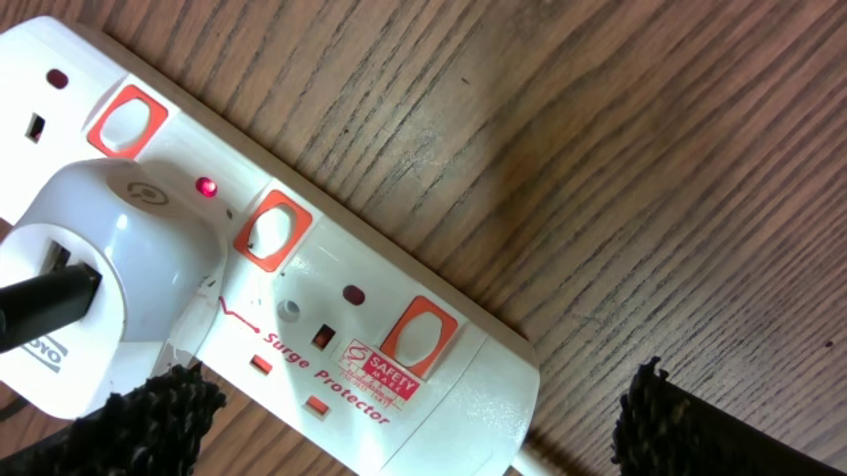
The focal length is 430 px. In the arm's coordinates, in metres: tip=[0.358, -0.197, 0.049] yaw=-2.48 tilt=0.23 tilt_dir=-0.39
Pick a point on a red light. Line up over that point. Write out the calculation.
Red light: pixel (207, 187)
Spot straight below the gripper: (433, 326)
Gap right in the picture ≈ -0.068 m
Gap up in the picture ≈ 0.041 m
Picture right, in the arm's axes = (cos(yaw), sin(yaw)) = (cos(-2.48), sin(-2.48)) = (-0.789, -0.614)
Picture up, in the arm's axes = (-sin(yaw), cos(yaw)) = (0.614, -0.789)
Move = gap right * picture right + gap up * picture up = -0.068 * (-0.789, -0.614) + 0.041 * (0.614, -0.789) = (0.079, 0.009) m
New position = tip + move = (0.358, -0.197) + (0.079, 0.009) = (0.437, -0.188) m
Distance to move = sqrt(0.079^2 + 0.009^2) = 0.080 m
Already lined up (within 0.02 m)? 0.080 >= 0.02, so no
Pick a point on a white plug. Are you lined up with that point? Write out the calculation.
White plug: pixel (103, 216)
Spot straight below the gripper: (433, 326)
Gap right in the picture ≈ -0.073 m
Gap up in the picture ≈ 0.038 m
Picture right, in the arm's axes = (cos(yaw), sin(yaw)) = (cos(-2.48), sin(-2.48)) = (-0.789, -0.614)
Picture up, in the arm's axes = (-sin(yaw), cos(yaw)) = (0.614, -0.789)
Move = gap right * picture right + gap up * picture up = -0.073 * (-0.789, -0.614) + 0.038 * (0.614, -0.789) = (0.081, 0.015) m
New position = tip + move = (0.358, -0.197) + (0.081, 0.015) = (0.439, -0.182) m
Distance to move = sqrt(0.081^2 + 0.015^2) = 0.082 m
Lined up (within 0.02 m)? 0.082 >= 0.02, so no
